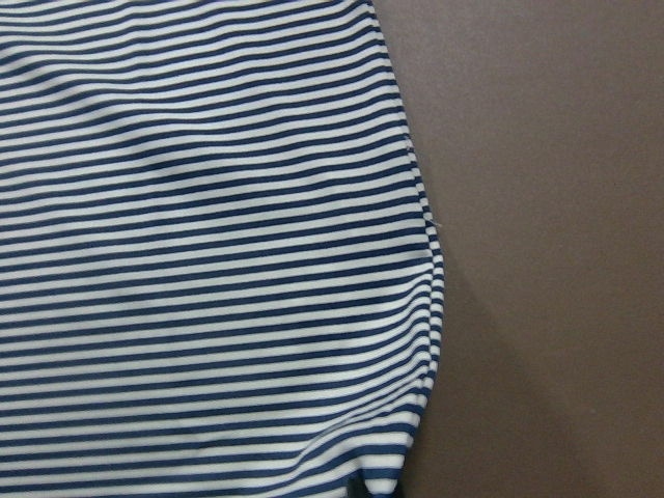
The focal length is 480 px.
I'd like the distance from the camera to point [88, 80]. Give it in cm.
22.7 cm
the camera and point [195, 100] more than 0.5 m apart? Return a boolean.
False
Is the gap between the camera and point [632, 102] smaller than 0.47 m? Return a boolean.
True
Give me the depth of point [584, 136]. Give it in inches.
7.9 in
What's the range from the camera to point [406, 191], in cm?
20.1 cm
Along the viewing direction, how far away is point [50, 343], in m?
0.211 m
